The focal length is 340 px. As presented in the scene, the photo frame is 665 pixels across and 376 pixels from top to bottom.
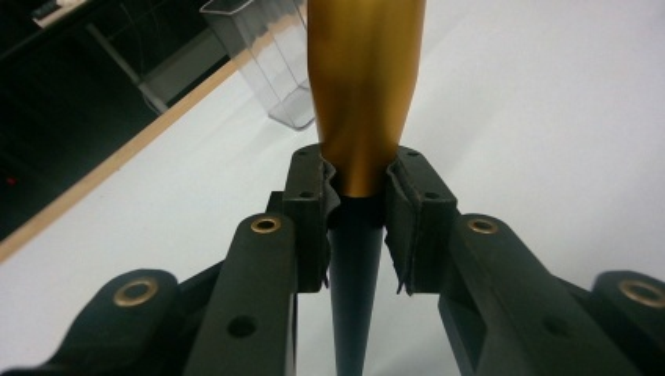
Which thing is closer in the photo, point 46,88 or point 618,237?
point 618,237

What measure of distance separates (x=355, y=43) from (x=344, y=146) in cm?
2.7

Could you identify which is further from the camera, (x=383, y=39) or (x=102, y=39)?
(x=102, y=39)

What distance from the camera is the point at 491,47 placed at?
260 millimetres

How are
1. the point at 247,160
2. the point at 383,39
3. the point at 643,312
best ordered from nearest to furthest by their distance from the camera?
the point at 643,312 → the point at 383,39 → the point at 247,160

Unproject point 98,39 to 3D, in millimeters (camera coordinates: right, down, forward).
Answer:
(-921, -583, 1324)

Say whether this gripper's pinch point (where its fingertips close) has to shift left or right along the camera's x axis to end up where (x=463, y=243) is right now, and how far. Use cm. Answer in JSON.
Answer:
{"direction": "right", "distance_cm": 2.3}

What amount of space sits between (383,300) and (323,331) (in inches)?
1.29

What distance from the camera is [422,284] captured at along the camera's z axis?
0.283ft

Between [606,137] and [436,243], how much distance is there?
15.5 cm

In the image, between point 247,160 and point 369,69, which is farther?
point 247,160

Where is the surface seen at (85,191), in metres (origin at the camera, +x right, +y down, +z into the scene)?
(-0.276, 0.004, 0.376)

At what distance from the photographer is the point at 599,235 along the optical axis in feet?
0.48

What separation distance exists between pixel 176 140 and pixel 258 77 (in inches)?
6.00

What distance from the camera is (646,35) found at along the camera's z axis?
210mm

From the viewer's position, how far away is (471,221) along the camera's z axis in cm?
7.7

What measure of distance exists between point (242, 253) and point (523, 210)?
150 mm

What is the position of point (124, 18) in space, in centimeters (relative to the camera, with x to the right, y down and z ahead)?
(-86.7, -71.1, 140.7)

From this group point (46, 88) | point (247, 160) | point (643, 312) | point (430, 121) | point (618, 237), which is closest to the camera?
point (643, 312)

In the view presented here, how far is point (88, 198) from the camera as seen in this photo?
350 mm

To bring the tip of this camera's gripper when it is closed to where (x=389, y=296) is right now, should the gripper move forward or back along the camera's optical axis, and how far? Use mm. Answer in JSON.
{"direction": "forward", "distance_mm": 56}

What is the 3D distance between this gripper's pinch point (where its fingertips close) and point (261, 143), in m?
0.20

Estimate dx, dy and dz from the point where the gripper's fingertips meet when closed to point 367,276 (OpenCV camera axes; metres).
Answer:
(0.007, 0.033, 0.003)

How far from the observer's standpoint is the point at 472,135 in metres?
0.21

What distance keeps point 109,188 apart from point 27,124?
1.32 m

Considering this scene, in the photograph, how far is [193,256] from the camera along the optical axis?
0.765 feet

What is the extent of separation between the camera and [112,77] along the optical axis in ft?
4.63
